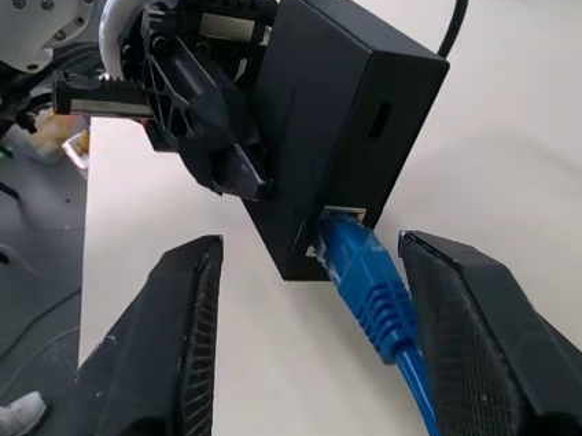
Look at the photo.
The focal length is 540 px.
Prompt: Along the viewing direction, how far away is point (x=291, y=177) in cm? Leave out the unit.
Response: 12.8

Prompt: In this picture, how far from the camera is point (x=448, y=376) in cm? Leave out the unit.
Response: 7.7

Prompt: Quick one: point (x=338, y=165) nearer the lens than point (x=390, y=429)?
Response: yes

